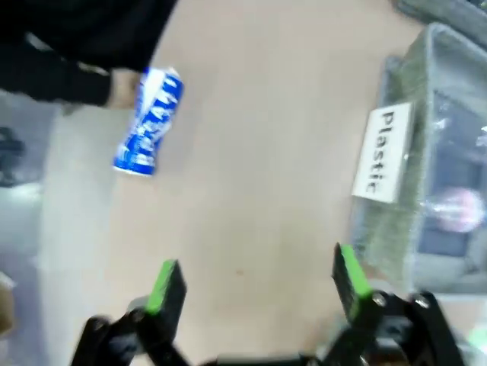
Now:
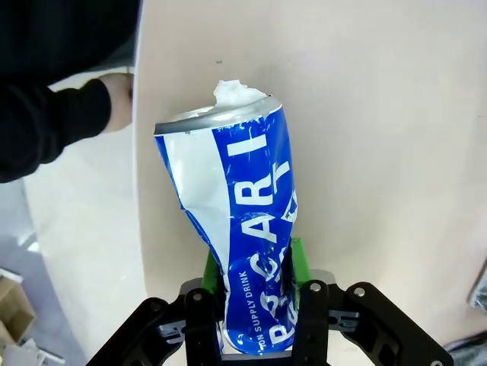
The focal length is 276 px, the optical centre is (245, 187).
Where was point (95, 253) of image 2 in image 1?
[88, 277]
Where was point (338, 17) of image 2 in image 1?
[228, 57]
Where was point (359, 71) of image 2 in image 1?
[234, 79]
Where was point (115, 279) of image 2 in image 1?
[99, 306]
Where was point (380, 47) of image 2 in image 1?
[246, 68]
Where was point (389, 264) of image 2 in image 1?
[256, 185]
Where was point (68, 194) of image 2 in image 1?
[79, 218]
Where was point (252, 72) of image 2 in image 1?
[190, 79]
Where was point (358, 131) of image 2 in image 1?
[232, 104]
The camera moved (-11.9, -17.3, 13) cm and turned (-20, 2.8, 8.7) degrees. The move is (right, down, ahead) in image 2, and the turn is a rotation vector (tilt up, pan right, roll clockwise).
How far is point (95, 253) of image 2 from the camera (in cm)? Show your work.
In image 1: (88, 277)
Lens distortion: too large to triangulate
Estimated depth ≈ 122.0 cm
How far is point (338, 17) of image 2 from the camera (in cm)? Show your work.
In image 1: (228, 57)
Lens distortion: too large to triangulate
Estimated depth ≈ 12.2 cm
